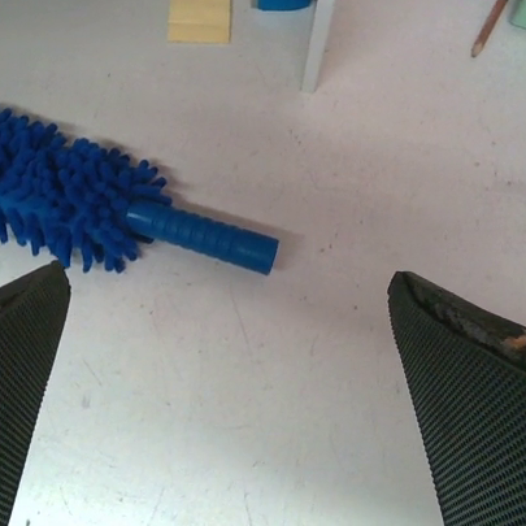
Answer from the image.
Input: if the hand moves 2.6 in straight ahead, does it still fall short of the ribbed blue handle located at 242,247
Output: Yep.
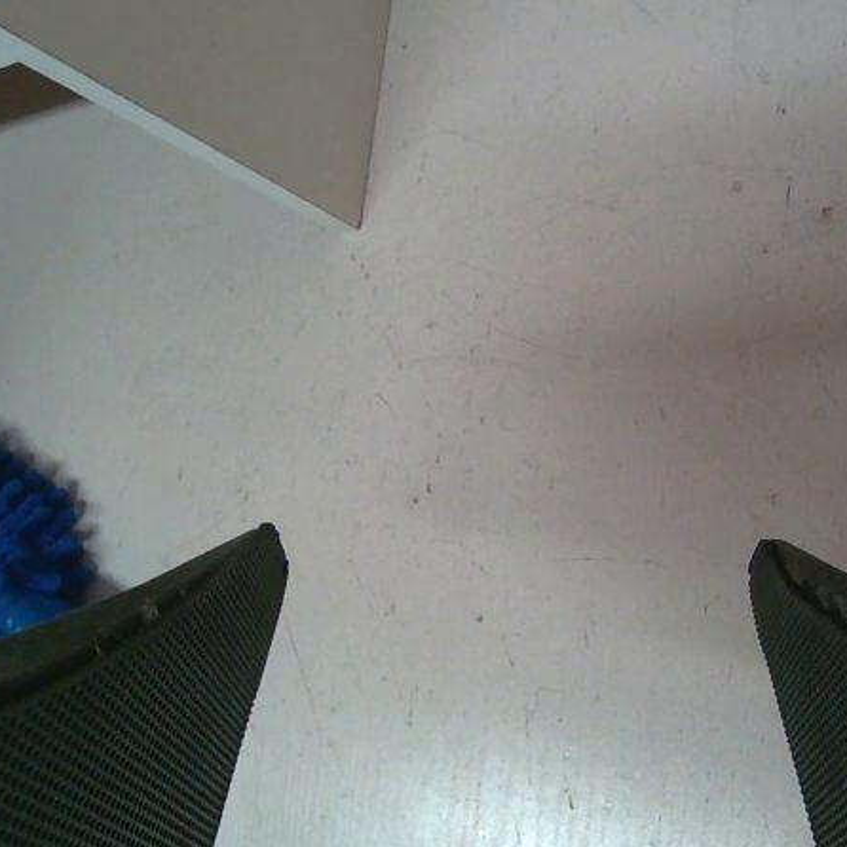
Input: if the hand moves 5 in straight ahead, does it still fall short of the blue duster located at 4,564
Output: Nope.
